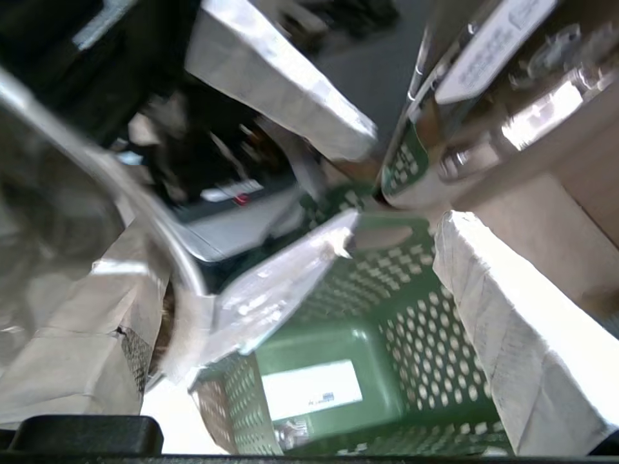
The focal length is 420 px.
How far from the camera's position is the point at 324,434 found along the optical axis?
2.361 ft

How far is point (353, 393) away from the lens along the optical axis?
76.8 cm

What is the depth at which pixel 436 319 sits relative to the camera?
25.37 inches

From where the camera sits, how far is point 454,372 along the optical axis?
633mm

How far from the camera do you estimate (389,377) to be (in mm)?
766

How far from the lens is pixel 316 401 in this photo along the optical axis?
0.75 m

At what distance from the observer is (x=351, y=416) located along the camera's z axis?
74.4 cm

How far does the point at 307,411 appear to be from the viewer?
74.0 centimetres

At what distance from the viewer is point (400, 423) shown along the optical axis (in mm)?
717
